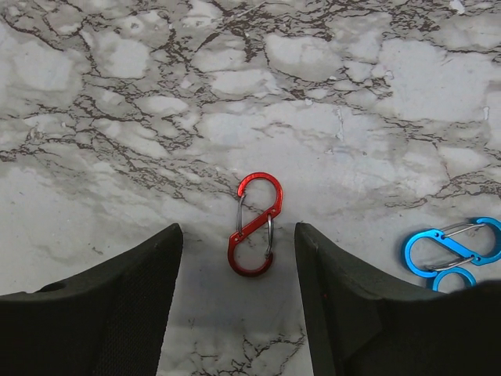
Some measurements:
(1) Looking at this photo, what's the depth of the red clip?
Solution: Approx. 15.1 centimeters.
(2) Find the left/right offset of the red clip relative to the tips of the gripper.
Solution: Right 1.6 centimeters.
